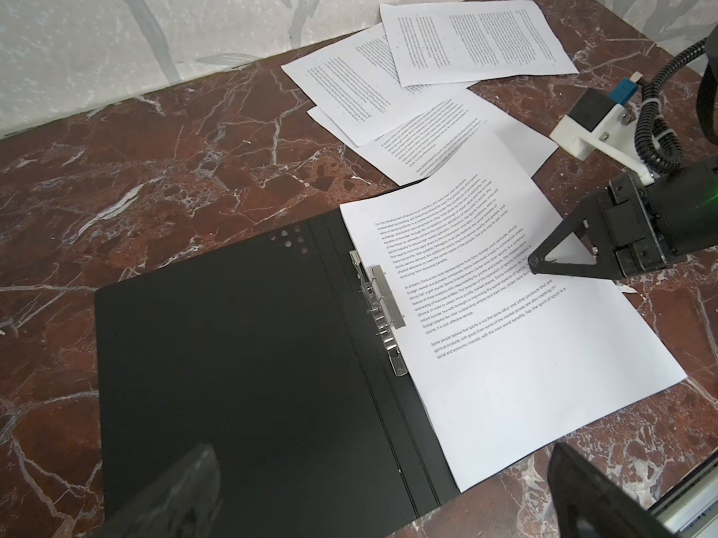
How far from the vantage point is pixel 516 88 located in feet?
1.677

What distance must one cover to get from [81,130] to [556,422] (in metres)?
0.673

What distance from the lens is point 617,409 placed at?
0.303 m

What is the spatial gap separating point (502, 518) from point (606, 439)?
119 millimetres

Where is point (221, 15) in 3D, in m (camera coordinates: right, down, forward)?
(-0.204, -0.356, 0.524)

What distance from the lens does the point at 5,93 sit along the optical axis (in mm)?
492

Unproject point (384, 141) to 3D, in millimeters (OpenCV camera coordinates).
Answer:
(37, -166, 467)

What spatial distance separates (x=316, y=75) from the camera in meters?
0.533

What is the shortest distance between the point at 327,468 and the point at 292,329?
12.5 cm

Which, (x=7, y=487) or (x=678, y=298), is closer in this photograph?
(x=7, y=487)

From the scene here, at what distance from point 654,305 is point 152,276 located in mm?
549

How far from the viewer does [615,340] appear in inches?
12.97

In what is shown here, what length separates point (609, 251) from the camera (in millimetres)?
246

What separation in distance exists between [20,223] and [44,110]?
0.193 m

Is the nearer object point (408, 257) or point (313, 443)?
point (313, 443)

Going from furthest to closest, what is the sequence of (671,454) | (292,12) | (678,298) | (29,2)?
(292,12) > (29,2) > (678,298) > (671,454)

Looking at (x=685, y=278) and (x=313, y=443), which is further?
(x=685, y=278)

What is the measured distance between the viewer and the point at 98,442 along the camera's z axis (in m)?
0.313

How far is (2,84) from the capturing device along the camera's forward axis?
485 mm

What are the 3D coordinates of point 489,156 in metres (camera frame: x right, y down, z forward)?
(0.178, -0.143, 0.446)

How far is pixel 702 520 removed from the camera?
263mm

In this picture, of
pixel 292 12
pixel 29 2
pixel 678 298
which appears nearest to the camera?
pixel 678 298

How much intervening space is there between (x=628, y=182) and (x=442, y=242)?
18.9cm
